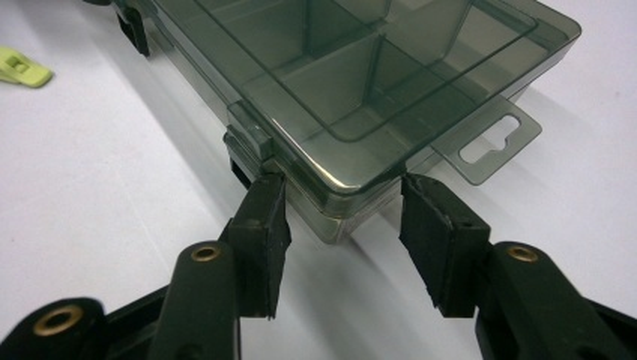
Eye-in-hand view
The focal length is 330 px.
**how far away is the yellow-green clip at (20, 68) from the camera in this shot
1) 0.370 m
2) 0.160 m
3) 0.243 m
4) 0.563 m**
2

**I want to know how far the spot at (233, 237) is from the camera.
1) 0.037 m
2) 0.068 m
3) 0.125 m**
2

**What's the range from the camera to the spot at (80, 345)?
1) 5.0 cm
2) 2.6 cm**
1

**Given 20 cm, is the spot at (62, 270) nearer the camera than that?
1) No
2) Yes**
2

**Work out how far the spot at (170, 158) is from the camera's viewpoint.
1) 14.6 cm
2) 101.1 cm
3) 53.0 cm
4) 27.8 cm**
1

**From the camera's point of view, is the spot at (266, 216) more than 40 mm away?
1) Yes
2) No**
1

